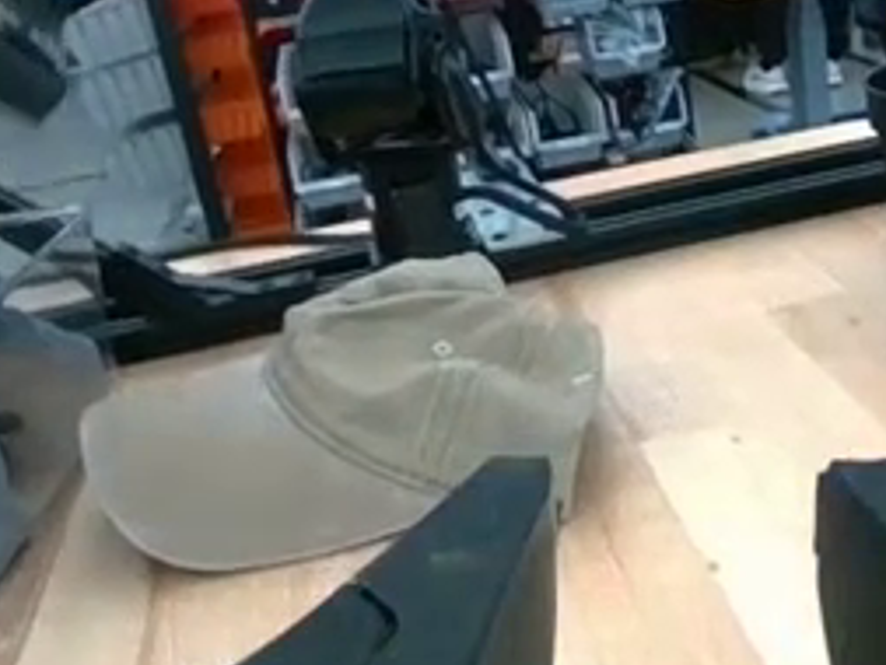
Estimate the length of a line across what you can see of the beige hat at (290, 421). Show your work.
True span ≈ 20.0 cm
Opposite edges: (84, 458), (601, 366)
Apparent span = √((601 − 84)² + (458 − 366)²) = 525 px
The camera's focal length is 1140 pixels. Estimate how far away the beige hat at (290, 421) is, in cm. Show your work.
Distance = focal length × true span ÷ apparent span = 1140 × 20.0 ÷ 525 = 43.4 cm
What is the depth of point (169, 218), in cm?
246.1
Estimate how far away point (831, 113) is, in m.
2.559
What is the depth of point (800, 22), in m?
2.298
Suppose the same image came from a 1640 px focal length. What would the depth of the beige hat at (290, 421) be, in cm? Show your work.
Distance = focal length × true span ÷ apparent span = 1640 × 20.0 ÷ 525 = 62.5 cm
